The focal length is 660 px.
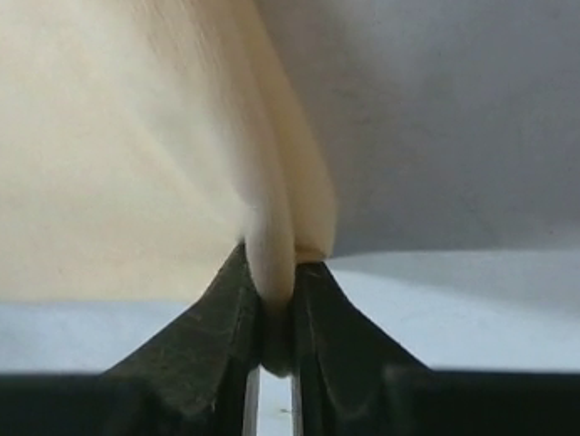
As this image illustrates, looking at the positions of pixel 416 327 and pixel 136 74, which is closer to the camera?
pixel 136 74

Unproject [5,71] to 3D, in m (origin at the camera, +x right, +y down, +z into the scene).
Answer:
(-0.056, -0.029, 0.129)

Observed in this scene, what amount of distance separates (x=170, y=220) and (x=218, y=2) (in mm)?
67

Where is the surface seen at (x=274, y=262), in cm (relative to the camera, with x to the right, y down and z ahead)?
(-0.3, 0.8, 12.6)

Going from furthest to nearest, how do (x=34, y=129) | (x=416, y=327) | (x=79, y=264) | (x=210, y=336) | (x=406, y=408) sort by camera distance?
(x=79, y=264)
(x=416, y=327)
(x=34, y=129)
(x=210, y=336)
(x=406, y=408)

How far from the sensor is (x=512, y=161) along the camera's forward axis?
107 mm

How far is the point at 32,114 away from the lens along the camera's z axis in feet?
0.454

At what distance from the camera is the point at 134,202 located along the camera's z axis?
0.151m

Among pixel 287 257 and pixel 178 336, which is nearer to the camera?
pixel 178 336

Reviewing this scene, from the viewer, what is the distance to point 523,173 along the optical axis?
0.354 feet

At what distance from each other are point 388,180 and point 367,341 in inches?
1.52

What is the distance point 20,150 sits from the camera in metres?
0.152

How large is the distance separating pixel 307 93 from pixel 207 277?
7.3cm

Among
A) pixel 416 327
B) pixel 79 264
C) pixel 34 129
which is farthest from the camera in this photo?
pixel 79 264

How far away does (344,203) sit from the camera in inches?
5.14

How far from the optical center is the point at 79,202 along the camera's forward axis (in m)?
0.161

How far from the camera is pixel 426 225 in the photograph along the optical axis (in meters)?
0.128

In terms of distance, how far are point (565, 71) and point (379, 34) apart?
26 millimetres

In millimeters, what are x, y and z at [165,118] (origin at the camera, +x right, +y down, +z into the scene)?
(-23, -18, 119)

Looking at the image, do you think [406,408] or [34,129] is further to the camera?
[34,129]

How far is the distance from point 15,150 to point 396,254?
0.091 meters

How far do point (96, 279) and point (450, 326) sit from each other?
103 millimetres

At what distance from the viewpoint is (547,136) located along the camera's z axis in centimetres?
10.0
